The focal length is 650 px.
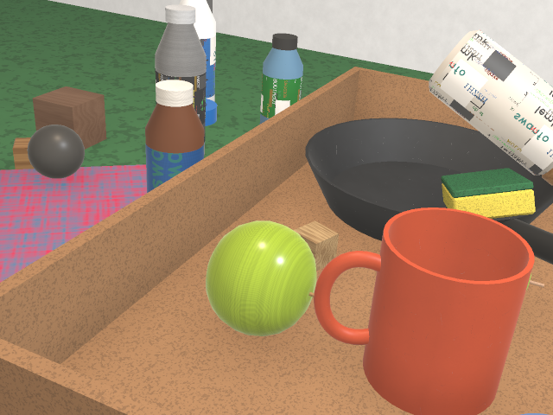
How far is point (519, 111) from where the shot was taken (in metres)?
0.55

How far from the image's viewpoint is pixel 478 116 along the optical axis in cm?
57.4

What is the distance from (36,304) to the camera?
0.37 meters

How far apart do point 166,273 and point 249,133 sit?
0.15 m

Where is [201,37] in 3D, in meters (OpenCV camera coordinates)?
(-0.092, -0.209, 0.805)

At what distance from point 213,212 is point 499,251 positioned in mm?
237

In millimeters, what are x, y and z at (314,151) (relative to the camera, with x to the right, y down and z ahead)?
(38, -55, 645)

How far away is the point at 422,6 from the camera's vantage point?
2762 millimetres

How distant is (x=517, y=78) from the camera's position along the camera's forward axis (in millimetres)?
556

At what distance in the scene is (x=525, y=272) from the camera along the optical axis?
351 mm

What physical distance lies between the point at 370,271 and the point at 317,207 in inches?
4.48

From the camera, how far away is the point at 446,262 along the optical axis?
0.43 metres

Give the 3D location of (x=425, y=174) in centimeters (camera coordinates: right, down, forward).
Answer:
(16.0, -3.6, 69.4)

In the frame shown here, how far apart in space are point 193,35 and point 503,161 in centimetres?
34.5

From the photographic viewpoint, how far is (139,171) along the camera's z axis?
66.5 cm

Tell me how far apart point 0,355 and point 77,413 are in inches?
1.84

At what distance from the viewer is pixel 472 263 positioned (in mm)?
421
